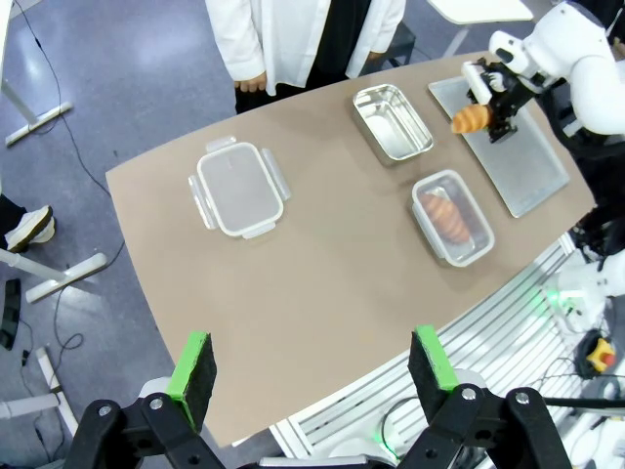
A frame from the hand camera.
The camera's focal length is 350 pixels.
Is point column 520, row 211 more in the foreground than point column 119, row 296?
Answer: Yes
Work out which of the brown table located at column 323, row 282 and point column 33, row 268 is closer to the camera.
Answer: brown table located at column 323, row 282
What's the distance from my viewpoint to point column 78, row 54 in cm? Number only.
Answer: 171
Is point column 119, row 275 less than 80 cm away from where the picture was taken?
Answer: No
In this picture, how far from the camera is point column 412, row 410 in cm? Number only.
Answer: 74
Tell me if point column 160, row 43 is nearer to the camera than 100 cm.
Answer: No
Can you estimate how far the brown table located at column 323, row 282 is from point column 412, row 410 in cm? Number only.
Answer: 39
